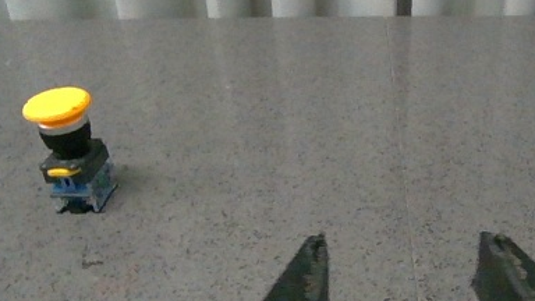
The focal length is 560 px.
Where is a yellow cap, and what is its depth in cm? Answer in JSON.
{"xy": [57, 106], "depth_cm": 33.4}
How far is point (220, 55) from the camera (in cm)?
59.3
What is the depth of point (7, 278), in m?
0.32
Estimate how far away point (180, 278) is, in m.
0.32
